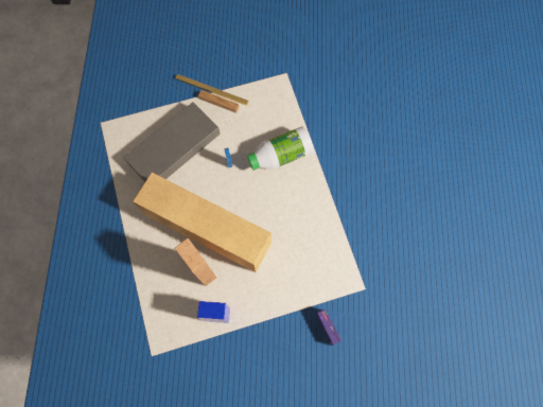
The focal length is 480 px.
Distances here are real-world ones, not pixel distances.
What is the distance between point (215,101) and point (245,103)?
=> Around 5.6 centimetres.
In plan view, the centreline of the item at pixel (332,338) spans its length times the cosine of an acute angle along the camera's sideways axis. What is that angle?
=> Around 64 deg.
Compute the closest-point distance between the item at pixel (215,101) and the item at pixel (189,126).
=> Around 2.2 centimetres.
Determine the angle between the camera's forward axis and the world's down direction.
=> Around 18 deg.
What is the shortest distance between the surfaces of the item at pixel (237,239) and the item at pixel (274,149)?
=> Around 9.7 centimetres.
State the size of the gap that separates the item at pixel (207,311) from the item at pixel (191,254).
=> Around 3.3 centimetres.
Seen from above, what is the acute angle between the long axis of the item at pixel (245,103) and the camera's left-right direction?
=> Around 23 deg.
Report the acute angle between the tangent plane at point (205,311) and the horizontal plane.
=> Around 0 deg.
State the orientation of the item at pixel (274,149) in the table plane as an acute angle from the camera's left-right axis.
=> Around 24 deg.
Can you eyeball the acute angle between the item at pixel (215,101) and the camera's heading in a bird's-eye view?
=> Around 67 deg.
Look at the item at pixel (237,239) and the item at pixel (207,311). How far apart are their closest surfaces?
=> Around 7.2 centimetres.
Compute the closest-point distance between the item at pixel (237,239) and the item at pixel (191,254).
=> Around 2.0 centimetres.
